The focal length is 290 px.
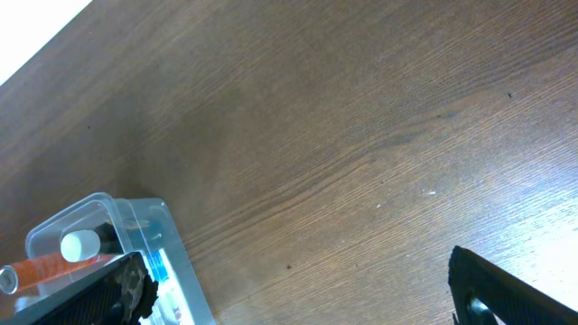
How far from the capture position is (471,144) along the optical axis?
0.301 m

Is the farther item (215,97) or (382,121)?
(215,97)

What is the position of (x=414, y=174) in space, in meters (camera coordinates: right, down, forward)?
(0.139, 0.014, 0.315)

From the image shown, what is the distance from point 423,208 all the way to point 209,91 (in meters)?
0.294

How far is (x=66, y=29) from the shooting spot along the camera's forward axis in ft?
1.494

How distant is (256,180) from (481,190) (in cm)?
24.7

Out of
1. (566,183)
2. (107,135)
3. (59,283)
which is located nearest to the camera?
(566,183)

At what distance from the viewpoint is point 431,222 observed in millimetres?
310

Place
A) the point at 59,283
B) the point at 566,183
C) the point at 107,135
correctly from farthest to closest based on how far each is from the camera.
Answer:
the point at 107,135 > the point at 59,283 > the point at 566,183

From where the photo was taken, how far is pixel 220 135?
0.379 meters

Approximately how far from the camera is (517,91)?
291mm

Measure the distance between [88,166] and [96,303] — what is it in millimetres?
448

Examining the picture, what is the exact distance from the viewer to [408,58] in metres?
0.319

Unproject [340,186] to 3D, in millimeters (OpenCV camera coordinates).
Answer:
(61, 29, 337)

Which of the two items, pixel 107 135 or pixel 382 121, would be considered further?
pixel 107 135

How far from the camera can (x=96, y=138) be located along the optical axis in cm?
43.5

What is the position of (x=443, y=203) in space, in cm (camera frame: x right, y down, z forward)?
(16.6, 4.4, 30.7)

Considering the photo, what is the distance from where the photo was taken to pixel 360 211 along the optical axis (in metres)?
0.330

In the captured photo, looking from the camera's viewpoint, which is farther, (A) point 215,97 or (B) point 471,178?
(A) point 215,97

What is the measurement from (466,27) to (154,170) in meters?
0.414

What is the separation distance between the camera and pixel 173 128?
39.8 cm

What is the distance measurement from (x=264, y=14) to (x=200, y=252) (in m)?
0.315

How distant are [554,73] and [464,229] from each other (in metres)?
0.175
